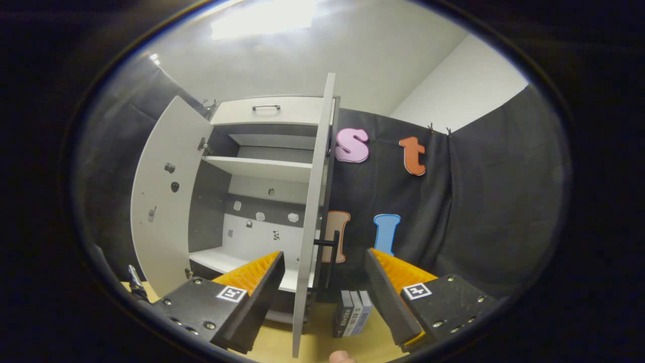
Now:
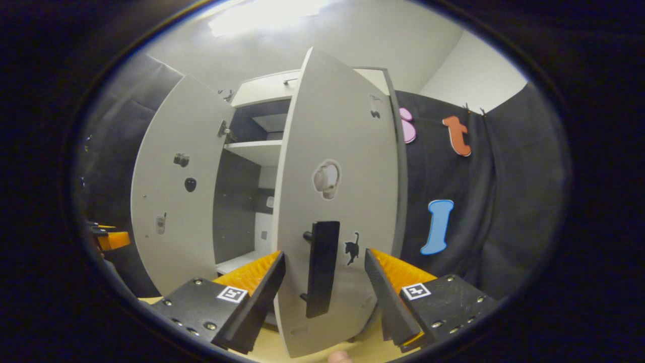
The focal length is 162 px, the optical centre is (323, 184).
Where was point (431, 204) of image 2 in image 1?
[376, 217]
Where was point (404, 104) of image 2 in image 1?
[364, 126]
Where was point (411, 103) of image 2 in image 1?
[372, 125]
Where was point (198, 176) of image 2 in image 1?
[181, 181]
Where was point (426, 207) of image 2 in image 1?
[371, 220]
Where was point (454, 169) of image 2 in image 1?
[404, 187]
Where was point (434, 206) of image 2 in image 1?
[379, 219]
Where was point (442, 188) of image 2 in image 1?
[389, 204]
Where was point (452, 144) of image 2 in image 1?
[405, 164]
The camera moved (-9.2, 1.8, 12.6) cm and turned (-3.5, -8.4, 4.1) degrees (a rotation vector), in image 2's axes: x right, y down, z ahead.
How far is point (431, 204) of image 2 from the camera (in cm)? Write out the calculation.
Match in image 1: (376, 217)
Lens distortion: too large to triangulate
Estimated depth ~ 61.1 cm
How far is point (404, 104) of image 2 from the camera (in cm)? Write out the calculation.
Match in image 1: (364, 126)
Lens distortion: too large to triangulate
Estimated depth ~ 67.2 cm
